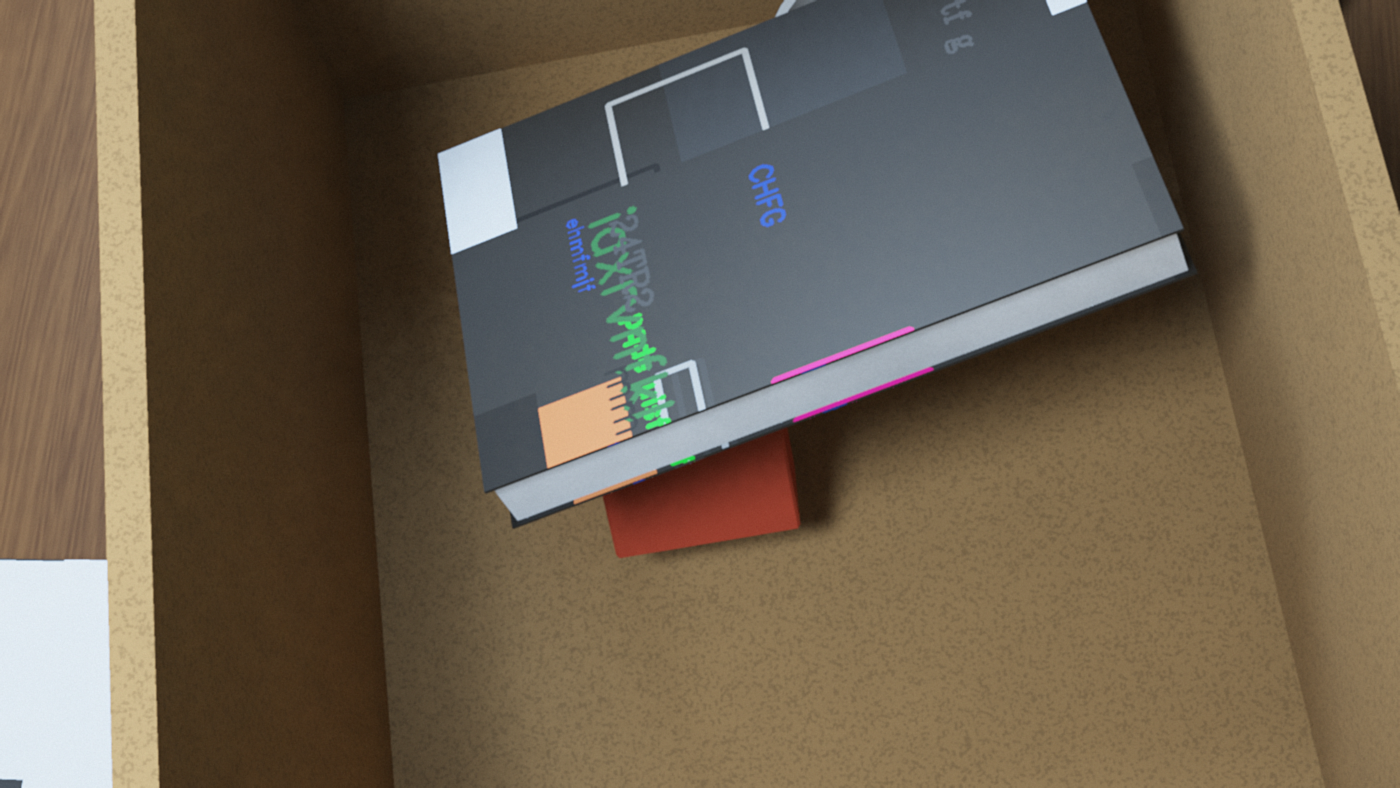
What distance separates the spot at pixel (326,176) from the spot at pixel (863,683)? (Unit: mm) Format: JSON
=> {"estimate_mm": 247}
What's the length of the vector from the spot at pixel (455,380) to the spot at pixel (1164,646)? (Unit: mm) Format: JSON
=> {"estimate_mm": 248}
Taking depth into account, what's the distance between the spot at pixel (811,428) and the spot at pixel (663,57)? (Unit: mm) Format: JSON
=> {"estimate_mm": 152}
